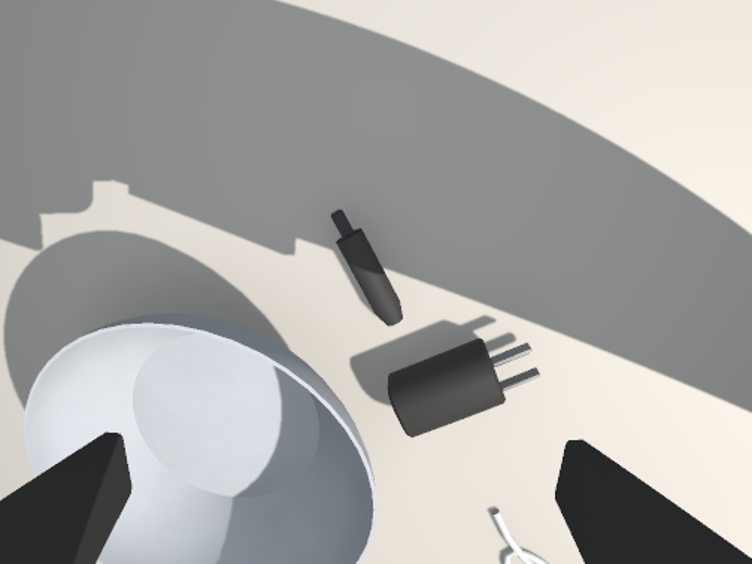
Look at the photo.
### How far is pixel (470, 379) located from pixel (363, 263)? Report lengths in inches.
Approx. 2.5 inches

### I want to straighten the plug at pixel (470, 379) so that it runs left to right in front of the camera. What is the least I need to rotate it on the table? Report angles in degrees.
Approx. 24 deg

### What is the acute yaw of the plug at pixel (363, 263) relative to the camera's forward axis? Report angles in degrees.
Approx. 30 deg

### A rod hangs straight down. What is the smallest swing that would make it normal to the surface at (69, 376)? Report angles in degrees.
Approx. 68 deg

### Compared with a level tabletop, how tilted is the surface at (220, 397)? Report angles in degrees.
Approx. 0 deg

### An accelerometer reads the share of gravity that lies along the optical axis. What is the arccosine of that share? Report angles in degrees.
Approx. 18 deg

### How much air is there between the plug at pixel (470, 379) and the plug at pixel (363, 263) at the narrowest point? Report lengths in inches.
Approx. 0.8 inches

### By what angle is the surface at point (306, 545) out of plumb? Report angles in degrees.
Approx. 26 deg

